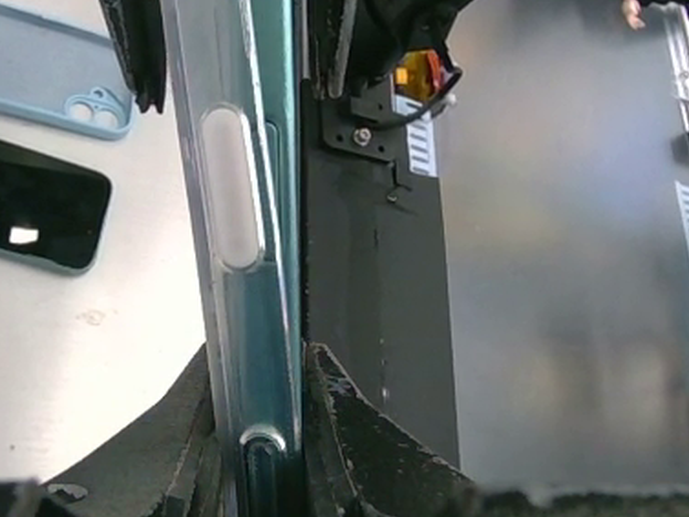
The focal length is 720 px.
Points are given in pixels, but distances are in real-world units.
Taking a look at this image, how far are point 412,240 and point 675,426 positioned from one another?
0.312m

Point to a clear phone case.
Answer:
(218,101)

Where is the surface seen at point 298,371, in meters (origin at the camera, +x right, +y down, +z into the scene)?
(-0.006, 0.016, 0.098)

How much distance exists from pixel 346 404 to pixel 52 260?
0.362m

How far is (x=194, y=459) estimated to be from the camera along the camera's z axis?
0.084 m

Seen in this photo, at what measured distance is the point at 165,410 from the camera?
0.101 metres

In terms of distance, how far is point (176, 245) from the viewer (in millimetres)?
472

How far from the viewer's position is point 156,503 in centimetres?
6.5

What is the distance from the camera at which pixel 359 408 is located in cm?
10.4

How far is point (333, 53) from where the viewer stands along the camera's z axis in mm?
171

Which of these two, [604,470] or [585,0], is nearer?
[604,470]

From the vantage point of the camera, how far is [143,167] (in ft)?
1.559

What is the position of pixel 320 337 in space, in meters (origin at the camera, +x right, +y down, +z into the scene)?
(-0.018, 0.056, 0.511)

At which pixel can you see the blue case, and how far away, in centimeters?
[8,61], 44.0 centimeters

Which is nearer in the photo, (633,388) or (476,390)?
(476,390)

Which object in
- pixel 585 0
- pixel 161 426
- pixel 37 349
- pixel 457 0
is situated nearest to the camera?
pixel 161 426

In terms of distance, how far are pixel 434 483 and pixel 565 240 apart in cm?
63.2

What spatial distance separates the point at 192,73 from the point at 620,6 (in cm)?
87.6

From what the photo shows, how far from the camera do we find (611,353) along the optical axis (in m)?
0.662
